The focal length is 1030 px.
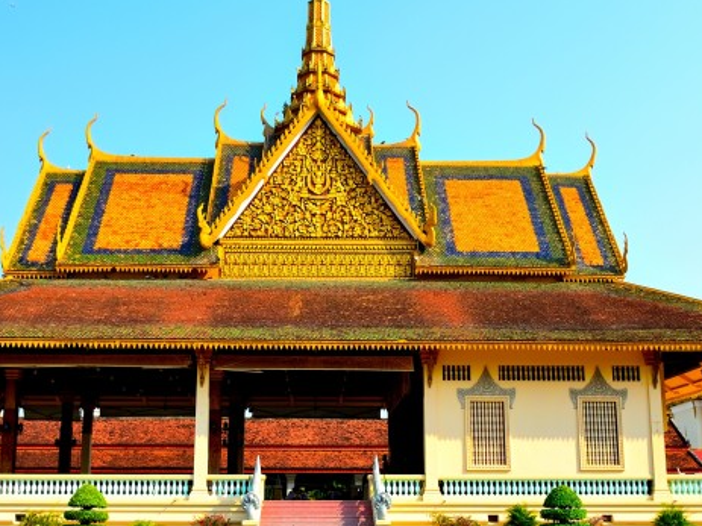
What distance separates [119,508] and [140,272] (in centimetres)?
648

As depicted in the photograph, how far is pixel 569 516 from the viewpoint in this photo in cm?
1352

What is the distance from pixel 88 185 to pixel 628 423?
14665 mm

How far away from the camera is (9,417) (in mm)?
22364

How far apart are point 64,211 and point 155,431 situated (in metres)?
9.75

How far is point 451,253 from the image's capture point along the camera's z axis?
971 inches

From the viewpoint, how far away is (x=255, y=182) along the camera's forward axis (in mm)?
24834

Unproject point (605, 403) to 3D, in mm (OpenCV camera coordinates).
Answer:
(5175, 2869, 21189)

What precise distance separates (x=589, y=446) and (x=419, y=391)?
12.4ft

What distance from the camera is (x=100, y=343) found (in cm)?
1966

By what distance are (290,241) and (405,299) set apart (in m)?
3.44

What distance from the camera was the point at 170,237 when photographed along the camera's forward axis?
25.1 meters

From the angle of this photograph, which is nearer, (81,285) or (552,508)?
(552,508)

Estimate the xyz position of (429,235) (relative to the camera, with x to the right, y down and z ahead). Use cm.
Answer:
(186, -64, 2449)

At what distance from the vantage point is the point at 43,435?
33.4 metres

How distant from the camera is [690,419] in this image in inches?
1946

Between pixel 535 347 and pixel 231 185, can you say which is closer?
pixel 535 347

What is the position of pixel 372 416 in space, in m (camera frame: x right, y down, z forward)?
(0.65, 4.69, 31.59)

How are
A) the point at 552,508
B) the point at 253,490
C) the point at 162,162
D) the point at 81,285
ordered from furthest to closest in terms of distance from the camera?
the point at 162,162 → the point at 81,285 → the point at 253,490 → the point at 552,508

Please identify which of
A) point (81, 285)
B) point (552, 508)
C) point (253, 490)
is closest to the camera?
point (552, 508)

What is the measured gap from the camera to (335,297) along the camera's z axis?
2250cm

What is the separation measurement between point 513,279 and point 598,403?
4.31 m

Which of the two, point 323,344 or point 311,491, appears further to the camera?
point 311,491
